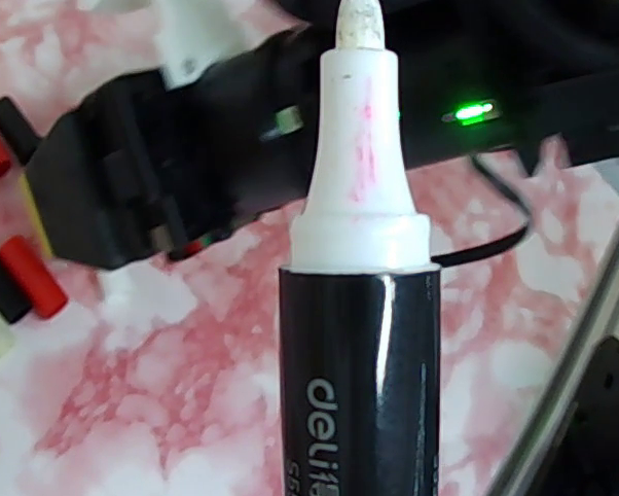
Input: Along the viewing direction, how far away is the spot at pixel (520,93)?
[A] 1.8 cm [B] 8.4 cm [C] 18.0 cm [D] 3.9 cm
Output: C
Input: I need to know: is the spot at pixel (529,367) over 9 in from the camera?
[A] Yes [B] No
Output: A
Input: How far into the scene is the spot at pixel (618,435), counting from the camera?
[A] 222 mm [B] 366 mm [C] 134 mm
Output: B
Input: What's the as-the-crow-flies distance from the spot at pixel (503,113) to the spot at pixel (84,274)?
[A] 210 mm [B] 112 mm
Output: A
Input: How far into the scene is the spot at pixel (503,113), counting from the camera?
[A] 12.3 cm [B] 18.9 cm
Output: B
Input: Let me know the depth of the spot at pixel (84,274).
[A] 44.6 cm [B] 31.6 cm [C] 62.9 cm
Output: B
